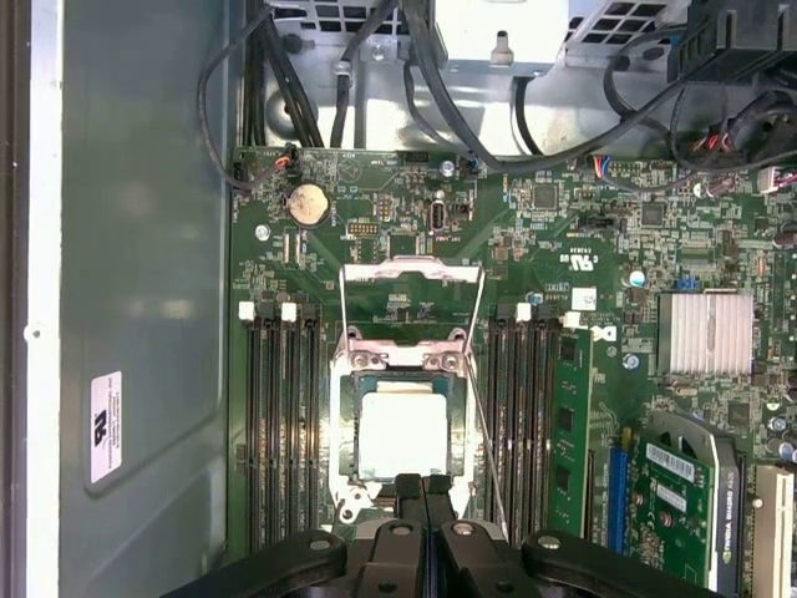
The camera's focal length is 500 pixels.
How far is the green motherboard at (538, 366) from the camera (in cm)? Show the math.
Real size ≈ 30.0 cm
Edges: (229, 349), (787, 380)
Apparent size = sqrt((787 - 229)^2 + (380 - 349)^2) = 559 px
Distance from the camera = focal length * real size / apparent size = 500 * 30.0 / 559 = 26.8 cm
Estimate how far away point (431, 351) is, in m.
0.254
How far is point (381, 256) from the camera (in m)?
0.256
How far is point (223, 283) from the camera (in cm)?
24.8
